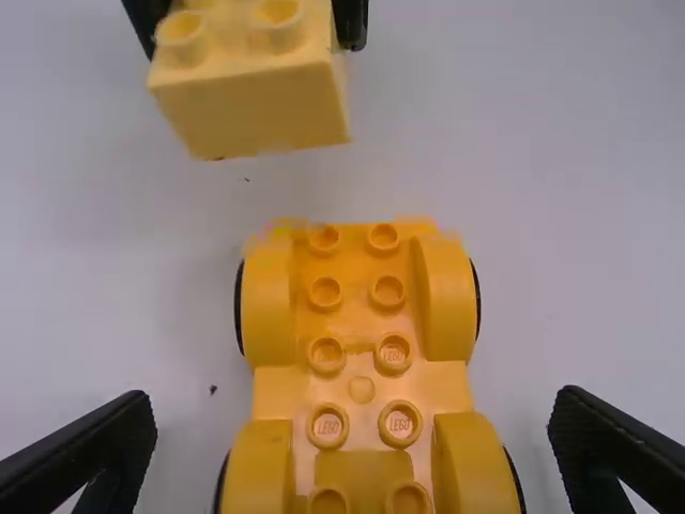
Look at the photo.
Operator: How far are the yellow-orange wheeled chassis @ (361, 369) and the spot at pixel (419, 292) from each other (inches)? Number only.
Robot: 0.9
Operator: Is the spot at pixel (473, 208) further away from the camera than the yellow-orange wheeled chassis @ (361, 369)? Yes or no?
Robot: yes
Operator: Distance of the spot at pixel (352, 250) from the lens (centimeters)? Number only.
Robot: 11.3
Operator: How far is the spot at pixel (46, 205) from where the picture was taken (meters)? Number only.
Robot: 0.146
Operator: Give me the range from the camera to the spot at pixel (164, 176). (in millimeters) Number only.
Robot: 154
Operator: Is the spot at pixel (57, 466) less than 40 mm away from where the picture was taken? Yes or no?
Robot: no
